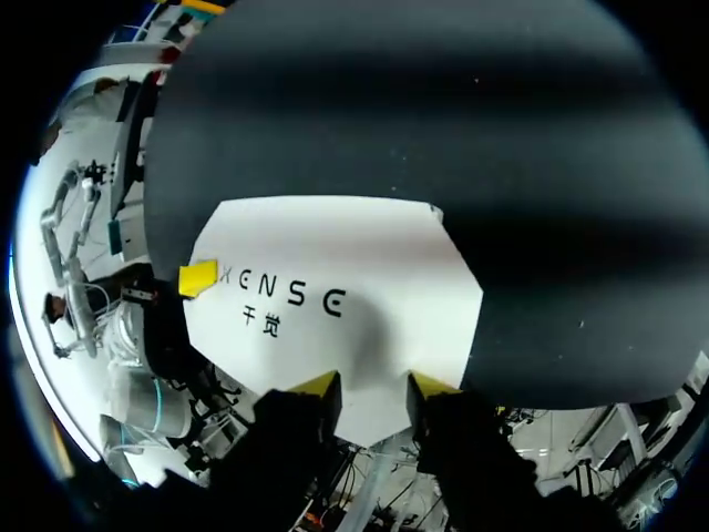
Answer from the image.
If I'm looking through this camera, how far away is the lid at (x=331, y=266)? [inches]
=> 5.5 inches
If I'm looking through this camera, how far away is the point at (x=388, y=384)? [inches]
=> 4.3 inches
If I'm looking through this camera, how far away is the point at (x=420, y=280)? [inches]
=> 4.7 inches
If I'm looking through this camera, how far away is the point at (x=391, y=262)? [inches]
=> 5.0 inches
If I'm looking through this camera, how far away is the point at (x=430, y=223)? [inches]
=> 4.7 inches
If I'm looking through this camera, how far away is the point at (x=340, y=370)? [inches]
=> 4.6 inches
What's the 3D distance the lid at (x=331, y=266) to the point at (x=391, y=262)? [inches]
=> 1.5 inches
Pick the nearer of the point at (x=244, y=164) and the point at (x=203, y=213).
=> the point at (x=244, y=164)
